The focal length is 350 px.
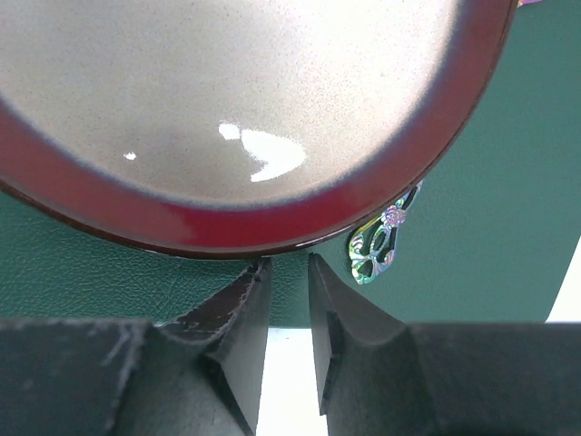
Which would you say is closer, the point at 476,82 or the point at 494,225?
the point at 476,82

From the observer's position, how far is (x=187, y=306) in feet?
0.47

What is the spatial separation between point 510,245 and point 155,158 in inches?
7.25

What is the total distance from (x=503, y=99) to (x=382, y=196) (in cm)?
8.4

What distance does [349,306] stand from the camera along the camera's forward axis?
90 millimetres

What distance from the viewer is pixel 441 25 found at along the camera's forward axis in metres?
0.14

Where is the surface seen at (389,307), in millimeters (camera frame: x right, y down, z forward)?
(49, 43, 176)

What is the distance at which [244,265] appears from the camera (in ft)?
0.47

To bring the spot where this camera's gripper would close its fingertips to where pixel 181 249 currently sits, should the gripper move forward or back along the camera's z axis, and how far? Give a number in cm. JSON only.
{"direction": "back", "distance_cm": 2.9}

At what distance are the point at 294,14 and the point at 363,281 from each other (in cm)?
11.3

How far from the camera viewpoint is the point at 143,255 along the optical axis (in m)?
0.13

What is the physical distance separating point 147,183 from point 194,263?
0.04 meters

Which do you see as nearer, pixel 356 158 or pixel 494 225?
pixel 356 158

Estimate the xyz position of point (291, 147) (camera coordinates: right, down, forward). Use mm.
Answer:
(0, -27, 130)

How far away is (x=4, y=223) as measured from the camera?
0.387 feet

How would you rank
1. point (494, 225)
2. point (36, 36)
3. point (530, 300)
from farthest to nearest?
point (530, 300) > point (494, 225) > point (36, 36)

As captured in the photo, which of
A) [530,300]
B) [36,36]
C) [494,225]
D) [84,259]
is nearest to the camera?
[36,36]

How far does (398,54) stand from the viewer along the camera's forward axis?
133 mm

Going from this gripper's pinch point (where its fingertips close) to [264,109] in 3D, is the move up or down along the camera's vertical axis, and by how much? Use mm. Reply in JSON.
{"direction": "up", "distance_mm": 57}

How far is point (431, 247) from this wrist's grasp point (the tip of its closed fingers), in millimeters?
76

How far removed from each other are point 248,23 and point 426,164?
0.09m

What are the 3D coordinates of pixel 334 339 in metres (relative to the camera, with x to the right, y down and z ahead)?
(0.008, 0.023, 0.068)

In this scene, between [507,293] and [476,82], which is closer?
[476,82]

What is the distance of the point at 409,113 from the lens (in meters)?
0.14

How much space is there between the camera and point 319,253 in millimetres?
152

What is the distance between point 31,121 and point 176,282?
0.237 feet

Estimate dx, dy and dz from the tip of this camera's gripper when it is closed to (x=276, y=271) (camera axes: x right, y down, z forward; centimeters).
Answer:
(-0.5, 0.4, 0.1)
